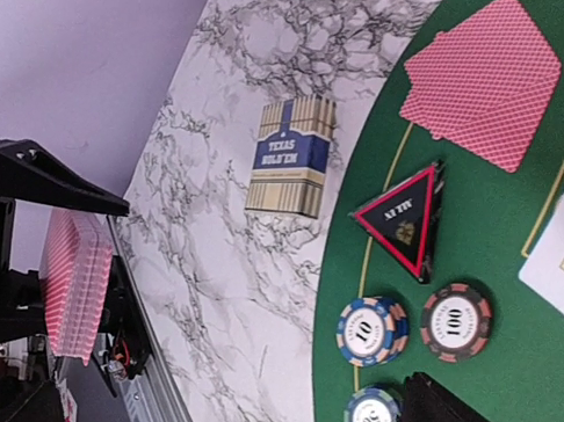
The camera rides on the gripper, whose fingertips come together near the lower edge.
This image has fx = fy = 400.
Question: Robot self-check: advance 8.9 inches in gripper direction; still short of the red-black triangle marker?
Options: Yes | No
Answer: No

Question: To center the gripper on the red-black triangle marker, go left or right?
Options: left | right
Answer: right

